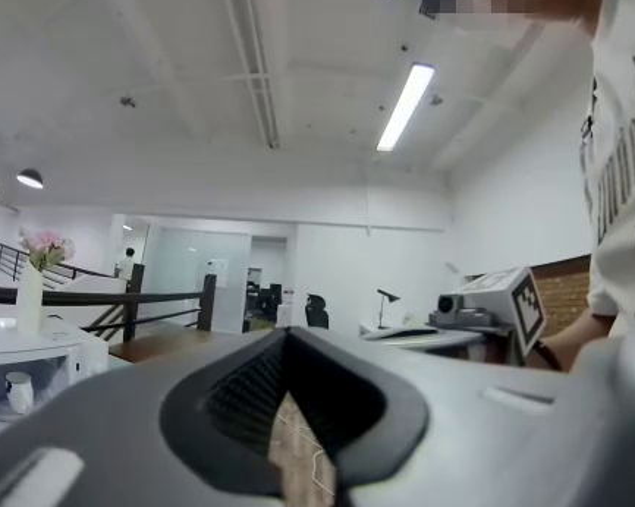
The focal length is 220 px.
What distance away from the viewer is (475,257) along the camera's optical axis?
297.6 centimetres

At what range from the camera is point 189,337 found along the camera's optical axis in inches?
66.00

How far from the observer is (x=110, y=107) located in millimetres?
2062

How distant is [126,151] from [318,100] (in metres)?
3.759

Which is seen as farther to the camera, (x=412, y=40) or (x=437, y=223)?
(x=437, y=223)

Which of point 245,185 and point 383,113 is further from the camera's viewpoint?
point 245,185

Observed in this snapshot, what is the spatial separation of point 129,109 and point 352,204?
3.897m

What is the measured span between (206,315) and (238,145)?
2809mm

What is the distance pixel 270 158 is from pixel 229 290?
10.544 ft

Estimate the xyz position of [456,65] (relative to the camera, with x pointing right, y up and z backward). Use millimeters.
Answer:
(1582, 1904, -1707)

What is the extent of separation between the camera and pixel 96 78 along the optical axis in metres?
1.485

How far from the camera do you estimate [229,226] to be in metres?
4.840

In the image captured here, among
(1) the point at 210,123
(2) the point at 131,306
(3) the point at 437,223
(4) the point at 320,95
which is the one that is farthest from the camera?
(3) the point at 437,223

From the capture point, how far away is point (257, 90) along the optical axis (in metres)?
2.116

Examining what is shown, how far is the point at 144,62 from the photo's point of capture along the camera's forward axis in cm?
147.0

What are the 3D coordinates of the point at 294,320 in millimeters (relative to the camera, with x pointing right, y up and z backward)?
(-324, -977, -3187)

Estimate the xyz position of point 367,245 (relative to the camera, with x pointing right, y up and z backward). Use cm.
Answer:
(75.6, 11.5, -337.3)

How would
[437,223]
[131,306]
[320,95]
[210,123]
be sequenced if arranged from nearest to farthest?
[131,306], [320,95], [210,123], [437,223]

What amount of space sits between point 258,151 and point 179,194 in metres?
1.525

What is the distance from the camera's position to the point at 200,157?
3.187 meters

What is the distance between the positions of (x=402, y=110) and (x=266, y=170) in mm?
2208

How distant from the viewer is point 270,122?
267.8cm
